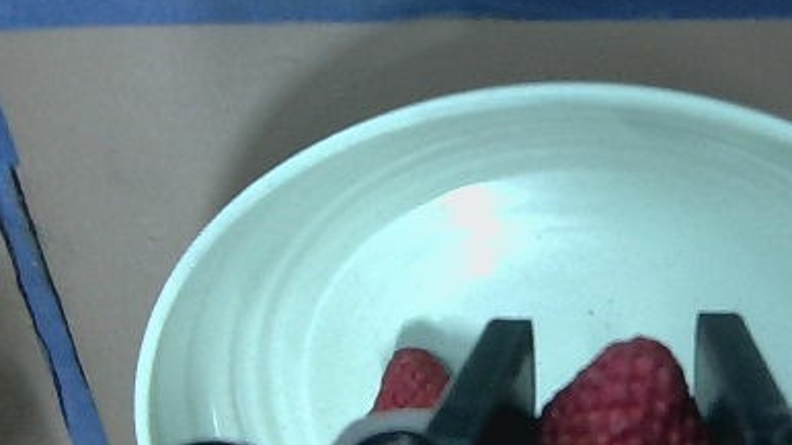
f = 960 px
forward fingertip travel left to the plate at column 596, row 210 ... 3.9 cm
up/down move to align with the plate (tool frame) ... Up: 1.6 cm
